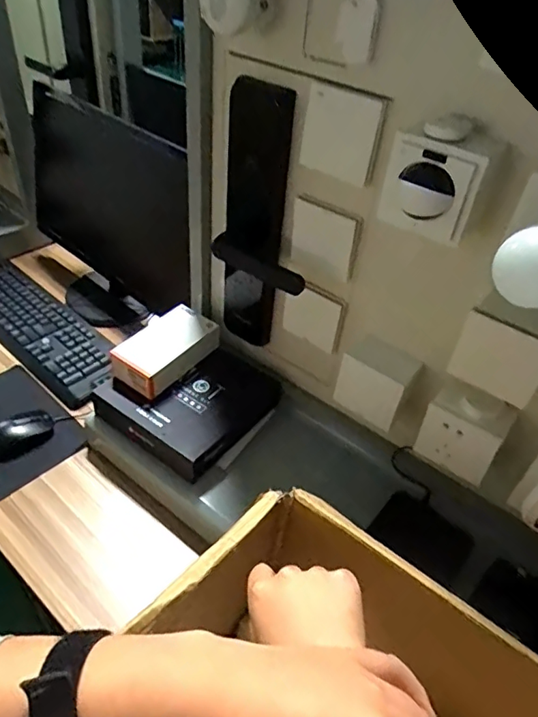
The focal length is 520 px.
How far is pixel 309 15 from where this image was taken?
53.4 centimetres

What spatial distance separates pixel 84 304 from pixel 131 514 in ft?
1.728

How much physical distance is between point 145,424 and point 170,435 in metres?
0.043

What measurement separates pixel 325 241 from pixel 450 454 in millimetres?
300

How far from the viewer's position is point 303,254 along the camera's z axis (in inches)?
26.99

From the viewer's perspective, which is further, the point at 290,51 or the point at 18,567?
the point at 18,567

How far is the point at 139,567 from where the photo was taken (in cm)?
74.3

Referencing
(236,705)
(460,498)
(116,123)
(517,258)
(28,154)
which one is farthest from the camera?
(28,154)

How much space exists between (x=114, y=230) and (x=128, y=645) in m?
1.262

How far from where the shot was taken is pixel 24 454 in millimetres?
802

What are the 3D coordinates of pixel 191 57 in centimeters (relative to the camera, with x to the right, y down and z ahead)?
(-9.4, -36.8, 63.0)

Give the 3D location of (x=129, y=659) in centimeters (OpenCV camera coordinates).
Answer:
(-7.0, 15.1, 25.9)

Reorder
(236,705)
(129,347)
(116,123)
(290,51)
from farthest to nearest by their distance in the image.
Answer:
(116,123) → (129,347) → (290,51) → (236,705)

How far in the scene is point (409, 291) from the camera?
68.5 cm

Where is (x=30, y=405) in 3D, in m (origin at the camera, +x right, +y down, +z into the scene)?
(-0.400, 0.078, 0.864)

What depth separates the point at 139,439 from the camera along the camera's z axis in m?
0.768

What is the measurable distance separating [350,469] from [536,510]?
33.3cm

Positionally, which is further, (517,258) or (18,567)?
(18,567)

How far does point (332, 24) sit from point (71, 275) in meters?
0.956

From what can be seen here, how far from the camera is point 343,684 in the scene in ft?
0.854

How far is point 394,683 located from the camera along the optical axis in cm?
28.5

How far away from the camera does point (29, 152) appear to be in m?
1.230

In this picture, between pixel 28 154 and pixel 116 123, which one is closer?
pixel 116 123
